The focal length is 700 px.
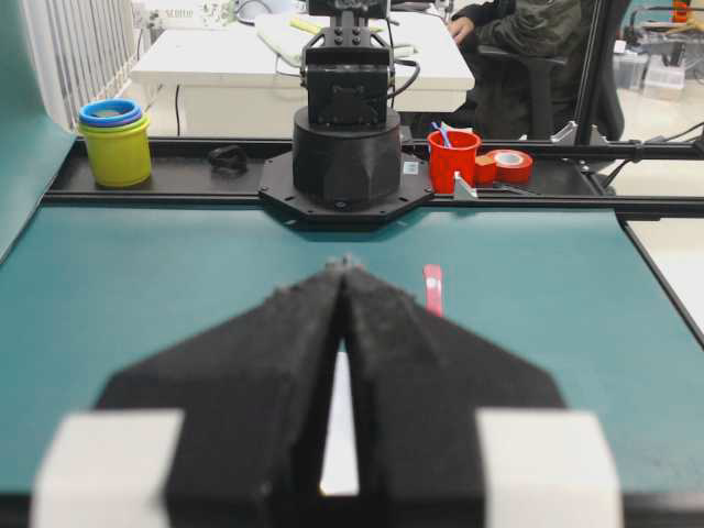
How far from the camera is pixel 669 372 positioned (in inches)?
22.48

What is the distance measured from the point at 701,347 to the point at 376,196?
14.03 inches

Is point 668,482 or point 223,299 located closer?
point 668,482

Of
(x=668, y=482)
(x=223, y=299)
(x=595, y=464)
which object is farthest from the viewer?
(x=223, y=299)

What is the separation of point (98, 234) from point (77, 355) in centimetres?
20.6

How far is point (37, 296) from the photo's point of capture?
2.135ft

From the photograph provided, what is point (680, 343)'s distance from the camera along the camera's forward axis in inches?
23.77

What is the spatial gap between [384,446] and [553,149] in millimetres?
960

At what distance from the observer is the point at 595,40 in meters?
0.92

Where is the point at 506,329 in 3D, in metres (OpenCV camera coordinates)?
(0.147, 0.062, 0.615)

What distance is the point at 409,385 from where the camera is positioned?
0.07m

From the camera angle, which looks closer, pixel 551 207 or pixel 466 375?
pixel 466 375

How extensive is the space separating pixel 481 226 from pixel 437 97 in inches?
27.80

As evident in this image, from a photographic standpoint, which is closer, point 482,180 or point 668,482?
point 668,482

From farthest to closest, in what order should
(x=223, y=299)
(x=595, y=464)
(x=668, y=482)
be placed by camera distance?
(x=223, y=299) → (x=668, y=482) → (x=595, y=464)

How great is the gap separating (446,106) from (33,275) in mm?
970

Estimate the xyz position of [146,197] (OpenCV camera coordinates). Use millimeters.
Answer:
(-224, -72, 813)

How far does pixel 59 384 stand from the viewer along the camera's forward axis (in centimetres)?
55.0

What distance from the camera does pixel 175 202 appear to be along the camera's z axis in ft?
2.66

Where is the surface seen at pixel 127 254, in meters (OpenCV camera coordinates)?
(-0.218, -0.005, 0.717)

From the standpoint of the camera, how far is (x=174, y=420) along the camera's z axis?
0.06 m

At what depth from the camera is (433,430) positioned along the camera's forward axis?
61mm

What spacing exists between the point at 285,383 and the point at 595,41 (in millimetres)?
967
